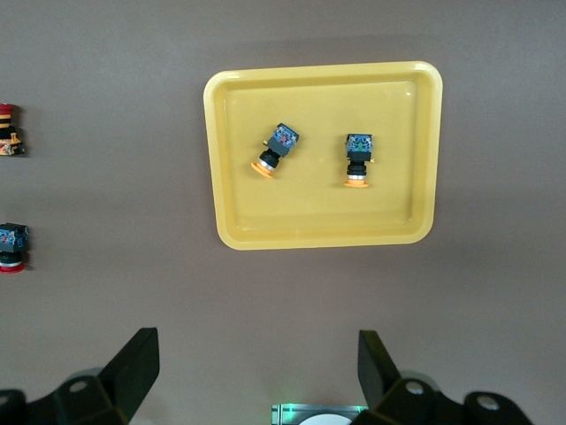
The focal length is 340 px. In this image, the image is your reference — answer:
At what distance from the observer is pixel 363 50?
48.6 cm

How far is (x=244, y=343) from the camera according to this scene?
0.624 metres

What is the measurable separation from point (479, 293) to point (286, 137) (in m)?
0.425

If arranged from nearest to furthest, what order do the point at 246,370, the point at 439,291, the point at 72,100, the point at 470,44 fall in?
the point at 470,44, the point at 72,100, the point at 439,291, the point at 246,370

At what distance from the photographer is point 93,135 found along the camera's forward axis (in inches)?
20.73

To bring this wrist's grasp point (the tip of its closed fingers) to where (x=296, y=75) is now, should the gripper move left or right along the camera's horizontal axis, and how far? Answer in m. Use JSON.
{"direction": "right", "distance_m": 0.027}

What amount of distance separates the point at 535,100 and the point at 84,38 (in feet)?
2.179

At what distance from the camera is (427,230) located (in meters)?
0.531

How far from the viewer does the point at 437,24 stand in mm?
475

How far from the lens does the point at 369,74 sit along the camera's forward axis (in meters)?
0.477

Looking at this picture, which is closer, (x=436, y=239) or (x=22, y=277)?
(x=436, y=239)

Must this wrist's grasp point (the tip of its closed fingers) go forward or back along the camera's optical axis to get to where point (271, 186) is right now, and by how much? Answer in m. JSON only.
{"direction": "forward", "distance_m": 0.380}

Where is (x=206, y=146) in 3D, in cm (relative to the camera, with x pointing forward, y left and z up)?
(52.8, 12.2, 10.4)

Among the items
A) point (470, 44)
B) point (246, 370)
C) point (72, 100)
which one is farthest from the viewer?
point (246, 370)

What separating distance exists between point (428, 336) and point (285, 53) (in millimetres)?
534

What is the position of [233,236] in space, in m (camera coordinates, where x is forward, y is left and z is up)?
(0.544, 0.083, -0.036)

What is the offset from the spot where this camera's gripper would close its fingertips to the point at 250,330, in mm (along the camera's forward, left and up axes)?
(452, 51, -151)

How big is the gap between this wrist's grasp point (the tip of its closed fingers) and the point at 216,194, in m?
0.380

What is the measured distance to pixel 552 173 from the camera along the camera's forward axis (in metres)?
0.528

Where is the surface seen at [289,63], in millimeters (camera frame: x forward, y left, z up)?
(493, -6, 218)

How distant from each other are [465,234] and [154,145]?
51.8 centimetres

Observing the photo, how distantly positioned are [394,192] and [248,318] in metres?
0.332

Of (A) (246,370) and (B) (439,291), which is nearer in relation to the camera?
(B) (439,291)

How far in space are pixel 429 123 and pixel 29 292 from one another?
28.58 inches

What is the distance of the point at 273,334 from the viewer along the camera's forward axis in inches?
24.31

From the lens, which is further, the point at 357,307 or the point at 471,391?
the point at 471,391

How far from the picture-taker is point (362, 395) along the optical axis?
649 mm
